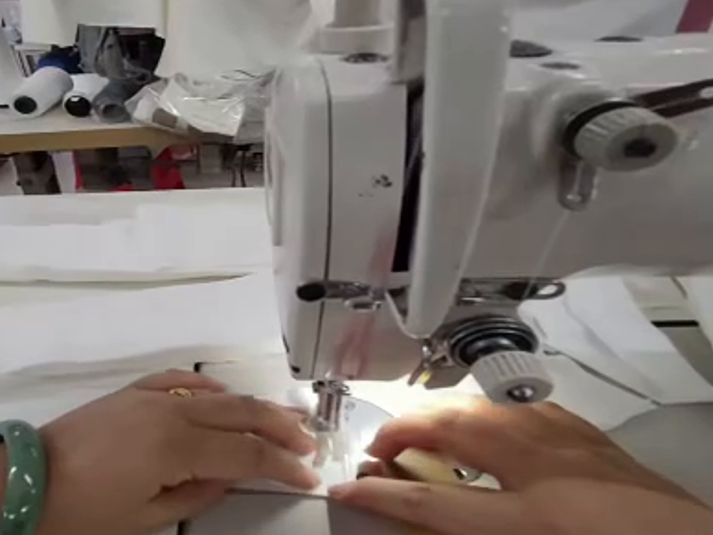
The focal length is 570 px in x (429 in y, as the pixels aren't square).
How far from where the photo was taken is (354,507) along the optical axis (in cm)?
24.3

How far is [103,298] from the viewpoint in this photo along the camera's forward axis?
1.069ft

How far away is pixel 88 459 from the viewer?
0.637ft

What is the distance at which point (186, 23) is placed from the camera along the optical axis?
30.38 inches

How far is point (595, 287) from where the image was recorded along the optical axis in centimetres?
40.8

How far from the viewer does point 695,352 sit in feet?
1.177

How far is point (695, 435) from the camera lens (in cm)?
30.9

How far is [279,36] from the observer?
31.50 inches
